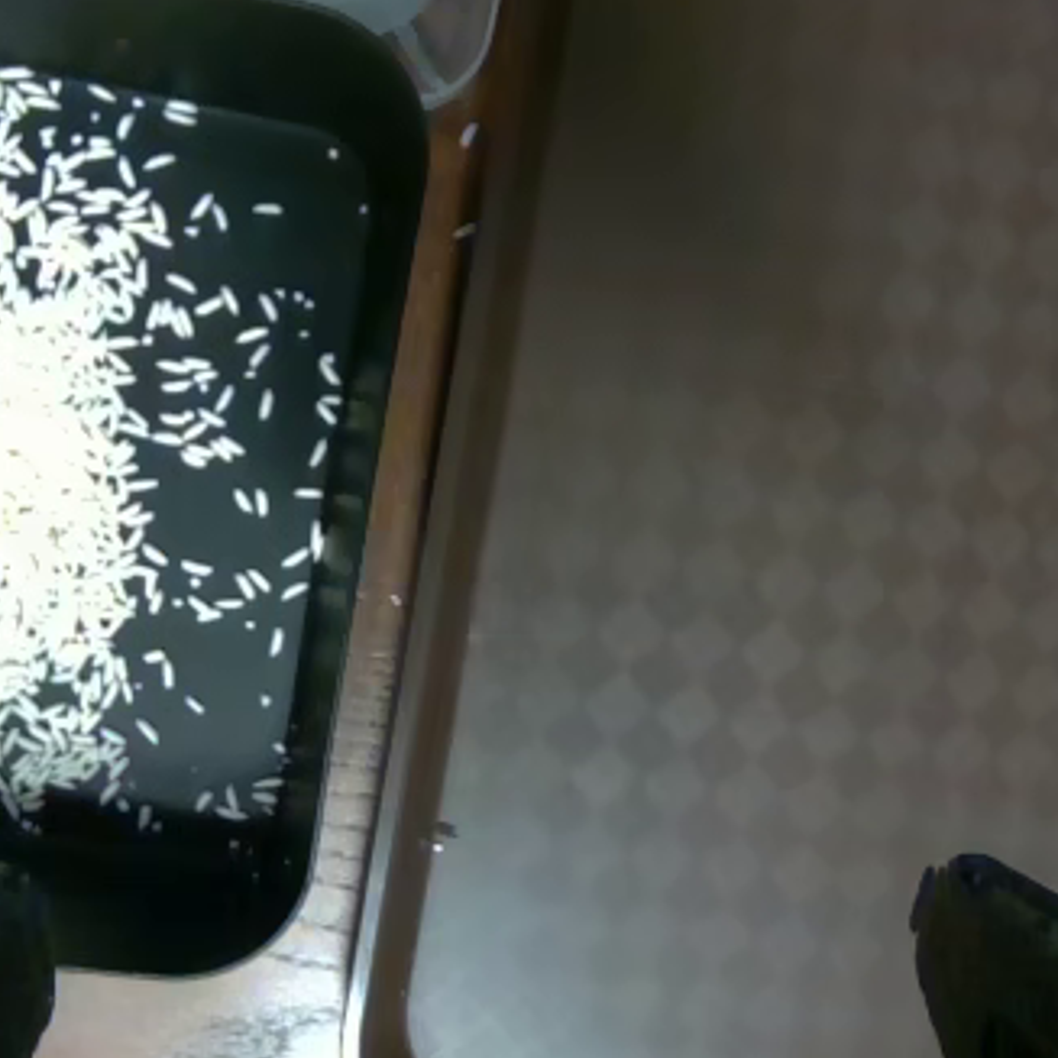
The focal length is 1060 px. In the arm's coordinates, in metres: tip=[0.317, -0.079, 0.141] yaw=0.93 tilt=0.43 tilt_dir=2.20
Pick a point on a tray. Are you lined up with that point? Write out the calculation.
Tray: at (169, 878)
Spot straight below the gripper: (385, 663)
Gap right in the image ≈ -0.049 m
Gap up in the image ≈ -0.048 m
Image right, in the arm's axes = (cos(yaw), sin(yaw)) = (cos(0.93), sin(0.93)) = (0.598, 0.802)
Image up, in the arm's axes = (-sin(yaw), cos(yaw)) = (-0.802, 0.598)
Move = gap right × image right + gap up × image up = -0.049 × (0.598, 0.802) + (-0.048) × (-0.802, 0.598) = (0.009, -0.068) m
Goal = tip + move = (0.317, -0.079) + (0.009, -0.068) = (0.326, -0.147) m
Length of the move = √(0.009² + (-0.068)²) = 0.069 m
Lined up (within 0.02 m)? 0.069 ≥ 0.02, so no
